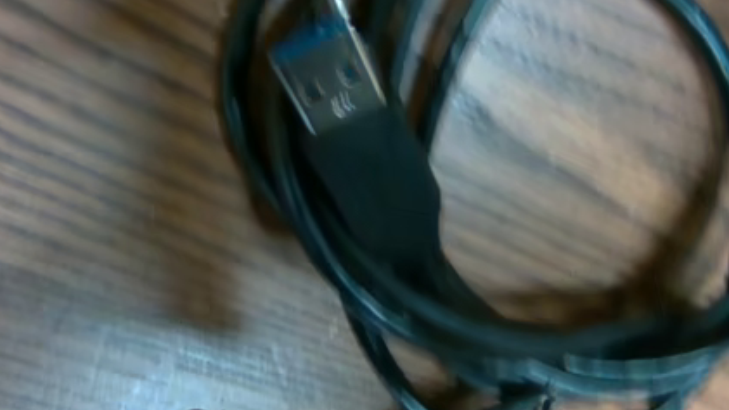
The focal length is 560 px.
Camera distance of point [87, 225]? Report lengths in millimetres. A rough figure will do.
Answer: 105
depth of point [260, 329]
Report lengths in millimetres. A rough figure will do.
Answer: 115
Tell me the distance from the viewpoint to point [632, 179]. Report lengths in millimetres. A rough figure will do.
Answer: 123
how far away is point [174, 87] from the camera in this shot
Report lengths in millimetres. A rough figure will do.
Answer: 102
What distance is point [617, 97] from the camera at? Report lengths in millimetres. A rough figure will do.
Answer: 118
